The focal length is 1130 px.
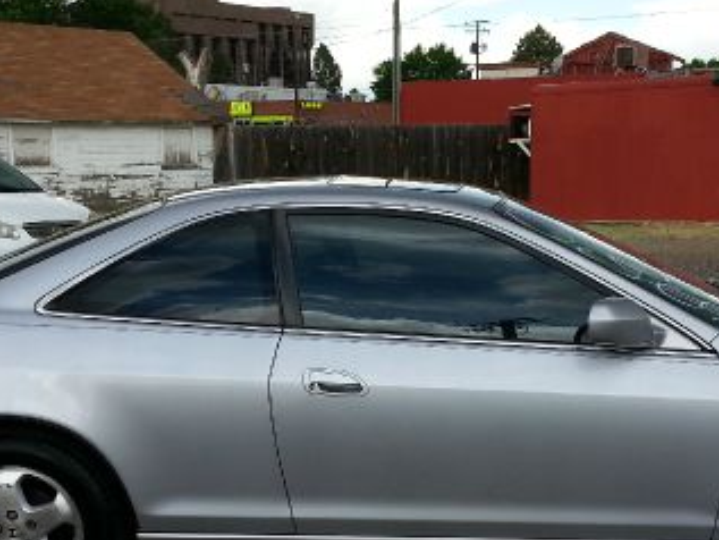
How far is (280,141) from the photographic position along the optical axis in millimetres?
27230

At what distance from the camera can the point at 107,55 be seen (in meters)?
32.2

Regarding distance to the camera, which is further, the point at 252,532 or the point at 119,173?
the point at 119,173

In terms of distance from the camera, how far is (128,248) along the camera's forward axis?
3.88 metres

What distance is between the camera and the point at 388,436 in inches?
139

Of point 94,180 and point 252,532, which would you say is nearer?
point 252,532

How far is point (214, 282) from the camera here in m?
3.81

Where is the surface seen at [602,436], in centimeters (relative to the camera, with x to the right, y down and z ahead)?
(75, 52, 346)

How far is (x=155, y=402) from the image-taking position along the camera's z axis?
3621mm

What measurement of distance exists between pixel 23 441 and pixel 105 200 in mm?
25791

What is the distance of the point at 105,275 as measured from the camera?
385 centimetres

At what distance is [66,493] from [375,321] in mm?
1145

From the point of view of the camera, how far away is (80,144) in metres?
29.0

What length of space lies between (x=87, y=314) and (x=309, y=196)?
84 cm

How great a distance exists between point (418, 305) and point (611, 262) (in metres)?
0.72

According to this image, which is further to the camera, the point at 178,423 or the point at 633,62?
the point at 633,62

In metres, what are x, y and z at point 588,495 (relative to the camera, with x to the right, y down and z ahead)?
(0.72, 0.71, 3.50)

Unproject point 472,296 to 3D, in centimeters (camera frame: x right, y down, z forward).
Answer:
(37, 9, 367)

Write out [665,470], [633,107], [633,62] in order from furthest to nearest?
[633,62], [633,107], [665,470]

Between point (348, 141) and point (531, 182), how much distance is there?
621 cm

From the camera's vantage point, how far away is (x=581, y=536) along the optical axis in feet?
11.6

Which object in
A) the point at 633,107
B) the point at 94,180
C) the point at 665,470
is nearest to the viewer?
the point at 665,470

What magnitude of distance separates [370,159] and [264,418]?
23.6m
